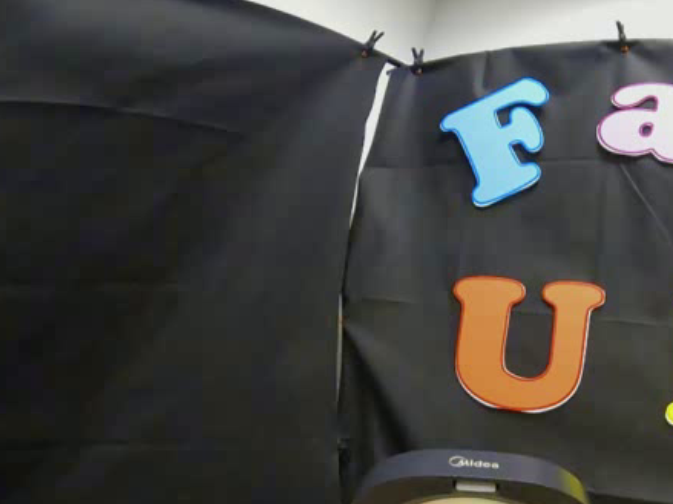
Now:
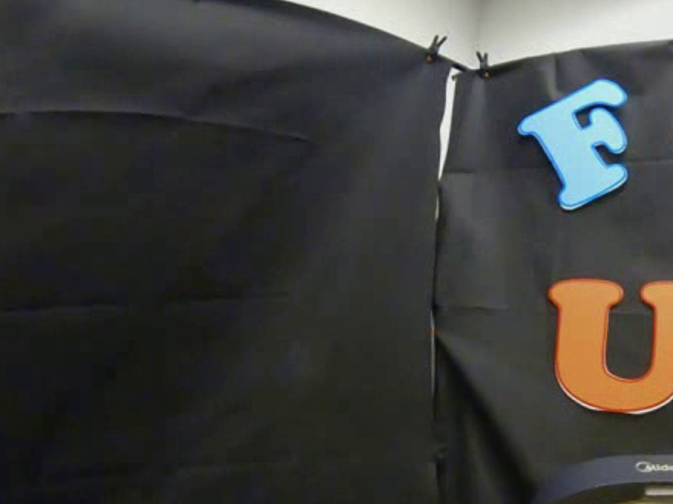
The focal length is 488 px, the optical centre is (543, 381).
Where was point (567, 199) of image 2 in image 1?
[480, 197]
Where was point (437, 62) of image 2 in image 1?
[372, 57]
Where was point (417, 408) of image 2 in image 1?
[322, 398]
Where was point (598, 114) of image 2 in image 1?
[519, 112]
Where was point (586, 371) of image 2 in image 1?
[485, 368]
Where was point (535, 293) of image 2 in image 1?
[441, 288]
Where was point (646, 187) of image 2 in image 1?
[558, 187]
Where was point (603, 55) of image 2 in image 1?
[533, 54]
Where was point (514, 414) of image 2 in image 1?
[413, 408]
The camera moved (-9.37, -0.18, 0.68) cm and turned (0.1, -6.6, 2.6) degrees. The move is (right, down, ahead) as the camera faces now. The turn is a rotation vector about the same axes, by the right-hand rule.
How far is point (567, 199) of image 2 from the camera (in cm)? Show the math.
Match in image 1: (480, 197)
Lens distortion: too large to triangulate
Depth ≈ 97.9 cm
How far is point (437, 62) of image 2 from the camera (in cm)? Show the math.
Match in image 1: (372, 57)
Lens distortion: too large to triangulate
Depth ≈ 95.8 cm
